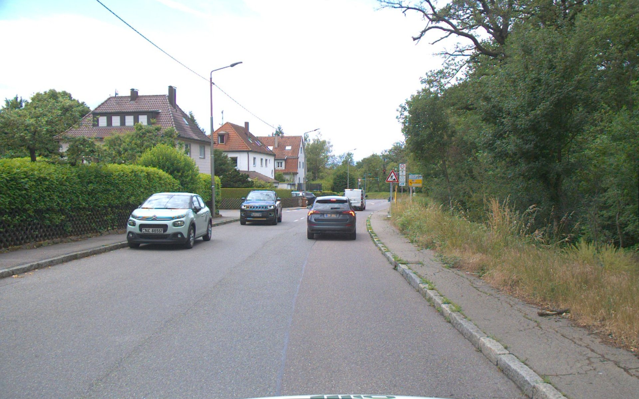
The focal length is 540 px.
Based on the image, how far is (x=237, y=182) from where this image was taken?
56619 mm

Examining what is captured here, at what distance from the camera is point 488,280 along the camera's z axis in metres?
9.45

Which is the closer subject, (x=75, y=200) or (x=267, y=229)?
(x=75, y=200)

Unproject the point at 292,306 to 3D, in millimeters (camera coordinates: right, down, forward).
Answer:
(-468, 1494, 7665)

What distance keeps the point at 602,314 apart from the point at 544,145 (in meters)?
9.92

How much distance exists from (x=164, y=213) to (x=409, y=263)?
271 inches

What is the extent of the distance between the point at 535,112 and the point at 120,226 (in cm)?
1390

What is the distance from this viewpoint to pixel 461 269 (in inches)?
426

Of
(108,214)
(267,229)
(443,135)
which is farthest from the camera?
(443,135)

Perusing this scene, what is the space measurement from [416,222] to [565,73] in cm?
668

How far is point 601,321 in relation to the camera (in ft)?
20.1

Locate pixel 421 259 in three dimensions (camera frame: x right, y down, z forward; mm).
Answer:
(2236, 1382, 12390)

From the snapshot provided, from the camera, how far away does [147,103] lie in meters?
54.8

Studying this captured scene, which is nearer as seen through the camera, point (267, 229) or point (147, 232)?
point (147, 232)

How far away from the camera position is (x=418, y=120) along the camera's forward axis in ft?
123

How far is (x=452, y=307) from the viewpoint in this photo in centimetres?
710

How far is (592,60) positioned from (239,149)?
62.1 metres

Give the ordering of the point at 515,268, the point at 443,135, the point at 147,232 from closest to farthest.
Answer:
the point at 515,268 → the point at 147,232 → the point at 443,135

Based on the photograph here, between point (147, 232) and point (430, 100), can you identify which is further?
point (430, 100)

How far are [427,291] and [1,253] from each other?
9.26 metres

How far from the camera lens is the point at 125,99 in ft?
182

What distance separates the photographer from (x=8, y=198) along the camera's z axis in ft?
39.6

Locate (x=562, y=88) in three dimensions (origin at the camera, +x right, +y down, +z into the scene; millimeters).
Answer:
(6599, -2849, 14931)
